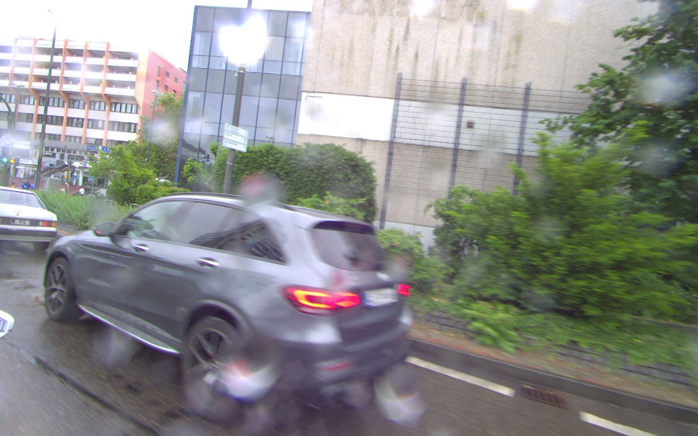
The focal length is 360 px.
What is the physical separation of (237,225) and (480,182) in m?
12.3

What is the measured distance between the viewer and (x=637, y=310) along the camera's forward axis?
5242 mm

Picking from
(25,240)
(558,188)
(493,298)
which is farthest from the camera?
(25,240)

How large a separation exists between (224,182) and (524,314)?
12533 mm

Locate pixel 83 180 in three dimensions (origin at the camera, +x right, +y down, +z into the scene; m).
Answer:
(-45.58, -7.81, 61.30)

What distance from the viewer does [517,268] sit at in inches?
237

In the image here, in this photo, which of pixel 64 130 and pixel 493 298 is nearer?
pixel 493 298

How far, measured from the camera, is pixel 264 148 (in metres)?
14.0

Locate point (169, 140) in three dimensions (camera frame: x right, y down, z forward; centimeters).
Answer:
(-2365, -1099, 4682)

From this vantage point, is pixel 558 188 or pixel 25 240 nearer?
pixel 558 188

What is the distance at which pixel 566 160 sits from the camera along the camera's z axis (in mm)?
5897

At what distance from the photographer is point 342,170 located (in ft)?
38.7

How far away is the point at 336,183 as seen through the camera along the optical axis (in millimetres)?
11754

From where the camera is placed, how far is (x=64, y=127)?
245ft

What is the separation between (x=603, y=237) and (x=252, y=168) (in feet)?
38.2

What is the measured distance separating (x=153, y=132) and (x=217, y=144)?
32.2m

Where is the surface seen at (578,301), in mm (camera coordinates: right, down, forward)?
(3346, 1042, 5276)

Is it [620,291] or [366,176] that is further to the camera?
[366,176]

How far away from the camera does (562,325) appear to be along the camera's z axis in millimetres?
5293

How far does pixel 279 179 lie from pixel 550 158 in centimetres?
996

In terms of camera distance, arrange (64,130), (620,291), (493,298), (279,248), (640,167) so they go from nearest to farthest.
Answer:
(279,248), (620,291), (493,298), (640,167), (64,130)

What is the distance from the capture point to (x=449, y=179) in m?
13.8

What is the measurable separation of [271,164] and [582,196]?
34.5ft
